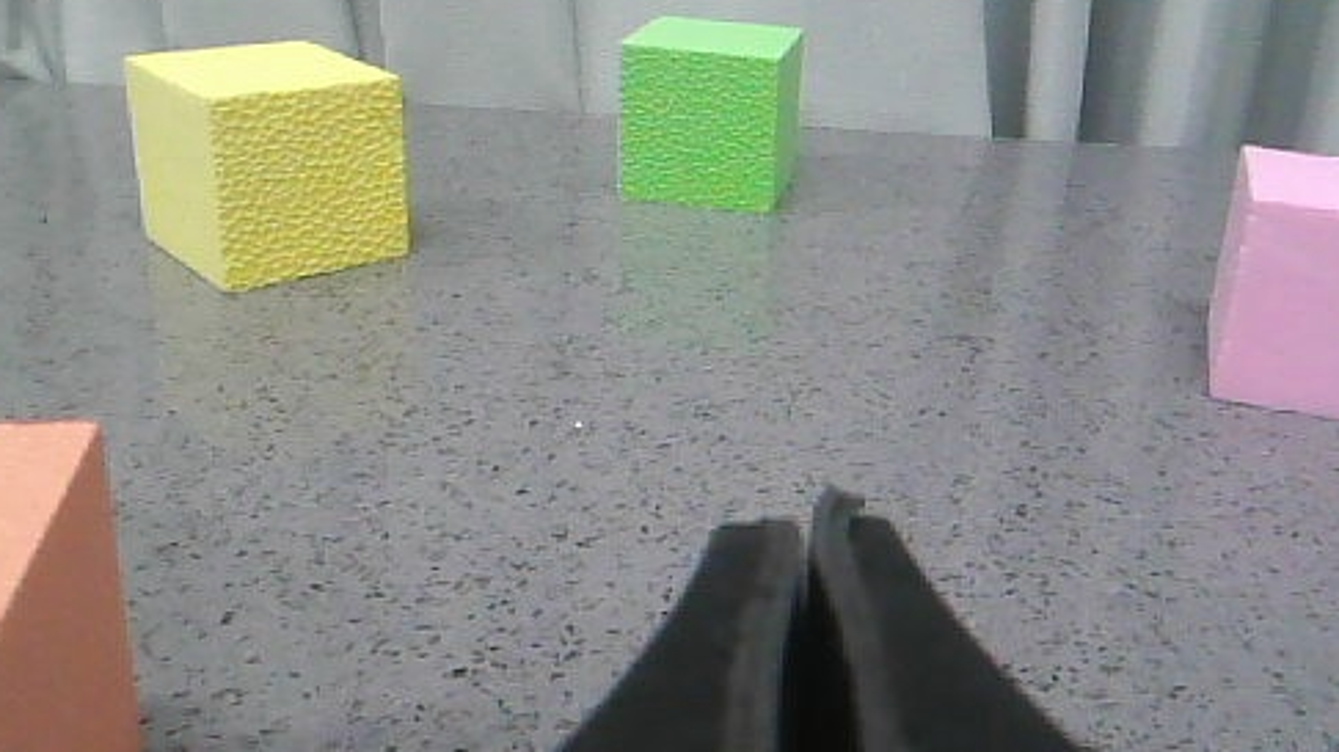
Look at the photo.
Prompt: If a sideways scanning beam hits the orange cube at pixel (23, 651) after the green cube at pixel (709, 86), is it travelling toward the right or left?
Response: left

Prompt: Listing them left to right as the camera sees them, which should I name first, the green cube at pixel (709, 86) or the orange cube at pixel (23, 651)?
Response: the orange cube

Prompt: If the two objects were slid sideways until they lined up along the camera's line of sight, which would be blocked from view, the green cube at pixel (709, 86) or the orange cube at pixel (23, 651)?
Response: the green cube

